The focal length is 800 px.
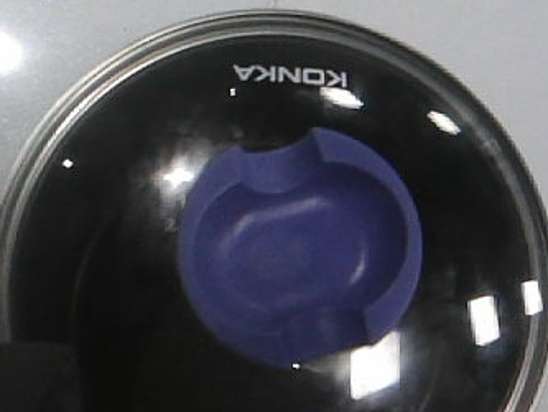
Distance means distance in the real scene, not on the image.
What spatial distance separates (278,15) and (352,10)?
0.339 feet

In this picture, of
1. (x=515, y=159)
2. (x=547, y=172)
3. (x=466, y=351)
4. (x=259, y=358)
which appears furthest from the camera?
(x=547, y=172)

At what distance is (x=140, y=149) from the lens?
24.7 centimetres

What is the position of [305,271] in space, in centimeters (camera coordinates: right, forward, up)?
(0.8, 19.9, -1.6)

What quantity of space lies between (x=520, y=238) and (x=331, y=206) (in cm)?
7.8

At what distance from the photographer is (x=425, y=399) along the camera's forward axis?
9.13 inches

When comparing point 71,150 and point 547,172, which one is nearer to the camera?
point 71,150

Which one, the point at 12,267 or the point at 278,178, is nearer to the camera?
the point at 278,178

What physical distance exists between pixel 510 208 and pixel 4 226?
0.507 feet

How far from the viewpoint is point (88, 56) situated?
35.1cm

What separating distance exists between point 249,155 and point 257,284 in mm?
33

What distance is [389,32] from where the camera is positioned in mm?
364

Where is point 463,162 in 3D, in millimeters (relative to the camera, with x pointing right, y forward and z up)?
(60, 254, 14)

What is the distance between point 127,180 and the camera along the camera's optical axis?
245 mm

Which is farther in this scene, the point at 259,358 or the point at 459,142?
the point at 459,142

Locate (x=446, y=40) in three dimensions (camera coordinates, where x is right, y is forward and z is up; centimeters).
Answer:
(7.9, 36.5, 7.5)

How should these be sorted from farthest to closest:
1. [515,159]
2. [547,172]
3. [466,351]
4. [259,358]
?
[547,172]
[515,159]
[466,351]
[259,358]

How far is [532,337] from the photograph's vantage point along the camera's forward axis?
24.3cm

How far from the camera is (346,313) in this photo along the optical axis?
0.195 metres

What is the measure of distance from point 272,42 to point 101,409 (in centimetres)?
12.4

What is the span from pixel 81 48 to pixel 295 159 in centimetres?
17.5

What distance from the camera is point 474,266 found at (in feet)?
0.804

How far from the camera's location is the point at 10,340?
237mm
